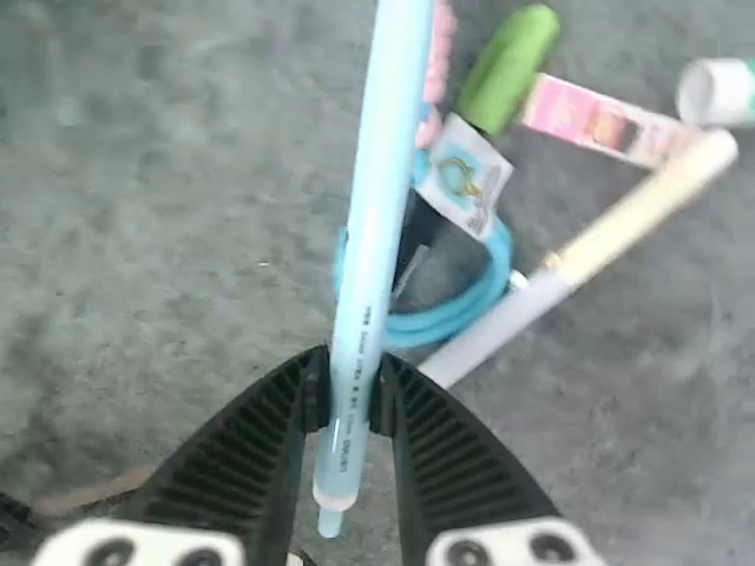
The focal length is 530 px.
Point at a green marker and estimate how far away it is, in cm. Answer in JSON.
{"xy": [509, 60], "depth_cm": 16.4}
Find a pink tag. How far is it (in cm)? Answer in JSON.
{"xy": [591, 118], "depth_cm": 16.7}
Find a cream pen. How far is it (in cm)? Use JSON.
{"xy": [603, 243], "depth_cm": 17.1}
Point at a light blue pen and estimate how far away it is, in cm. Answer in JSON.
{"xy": [380, 224], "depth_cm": 11.6}
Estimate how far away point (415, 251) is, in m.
0.185
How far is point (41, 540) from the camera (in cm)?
19.8
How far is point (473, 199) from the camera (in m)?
0.167
